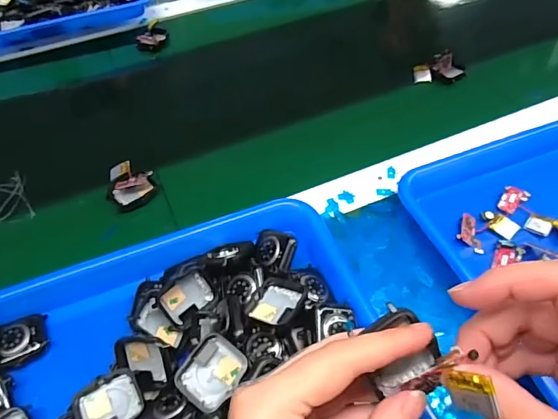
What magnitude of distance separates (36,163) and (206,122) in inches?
16.16

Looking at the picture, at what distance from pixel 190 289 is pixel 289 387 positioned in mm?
180

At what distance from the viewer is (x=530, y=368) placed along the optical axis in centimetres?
22.5

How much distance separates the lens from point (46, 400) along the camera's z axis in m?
0.319

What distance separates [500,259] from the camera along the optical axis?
1.245 ft

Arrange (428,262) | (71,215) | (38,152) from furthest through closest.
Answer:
(38,152) > (71,215) > (428,262)

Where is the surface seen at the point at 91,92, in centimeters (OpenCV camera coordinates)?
(-41.8, -26.2, 96.9)

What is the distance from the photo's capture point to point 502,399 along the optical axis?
18.8 centimetres

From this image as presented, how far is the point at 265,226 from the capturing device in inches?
15.31

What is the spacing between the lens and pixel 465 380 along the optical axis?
0.606ft

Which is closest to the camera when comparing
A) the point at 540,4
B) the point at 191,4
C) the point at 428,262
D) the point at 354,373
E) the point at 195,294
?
the point at 354,373

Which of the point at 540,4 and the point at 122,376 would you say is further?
the point at 540,4

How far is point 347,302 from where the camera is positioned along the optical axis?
341 mm

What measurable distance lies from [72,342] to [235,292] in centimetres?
13.6

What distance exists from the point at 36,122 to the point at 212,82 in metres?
0.418

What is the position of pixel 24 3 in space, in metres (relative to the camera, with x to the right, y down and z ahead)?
(-0.361, -0.291, 0.611)

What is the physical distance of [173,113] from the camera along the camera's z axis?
109.3 centimetres

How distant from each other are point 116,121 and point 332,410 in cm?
94.6

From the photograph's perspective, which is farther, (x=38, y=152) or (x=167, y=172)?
(x=38, y=152)

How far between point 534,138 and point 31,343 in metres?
0.481

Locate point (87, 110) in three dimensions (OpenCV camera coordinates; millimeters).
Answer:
(-430, -221, 974)

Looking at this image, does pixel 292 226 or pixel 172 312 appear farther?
pixel 292 226

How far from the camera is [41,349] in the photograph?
13.21 inches
